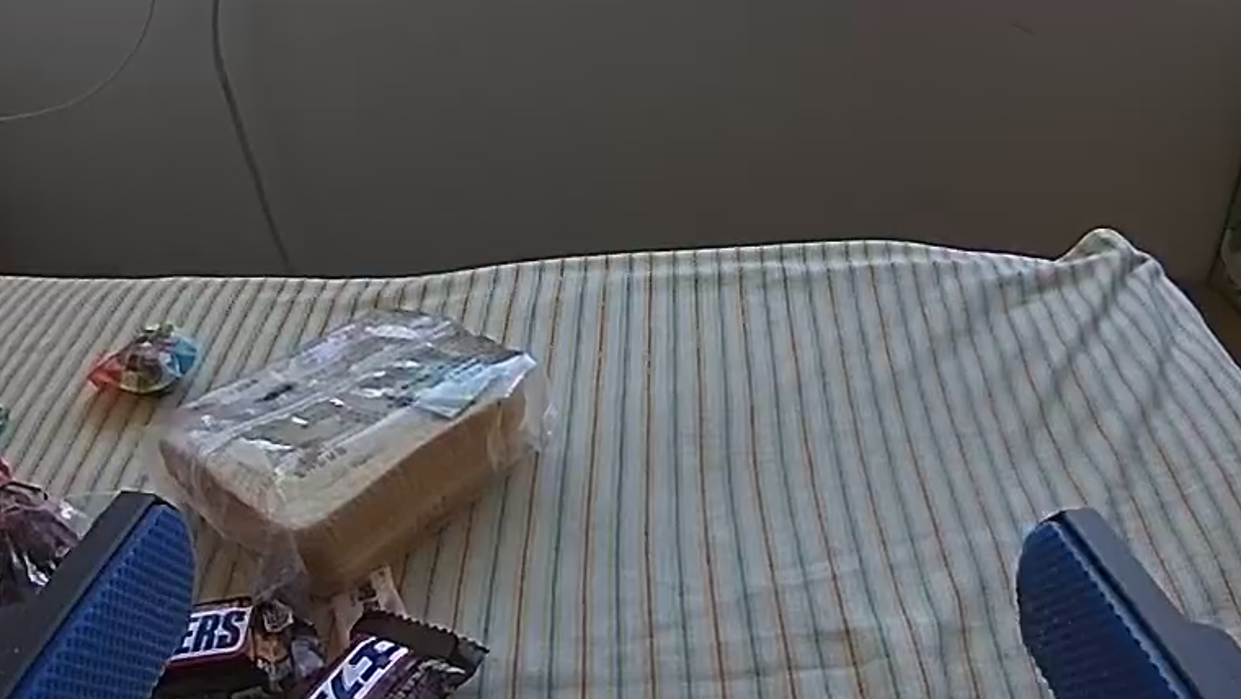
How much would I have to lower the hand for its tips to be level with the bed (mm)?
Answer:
139
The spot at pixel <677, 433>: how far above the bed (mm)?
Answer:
0
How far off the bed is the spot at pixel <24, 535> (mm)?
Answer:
29
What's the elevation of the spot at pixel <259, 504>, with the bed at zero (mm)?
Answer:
34
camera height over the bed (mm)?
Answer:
235
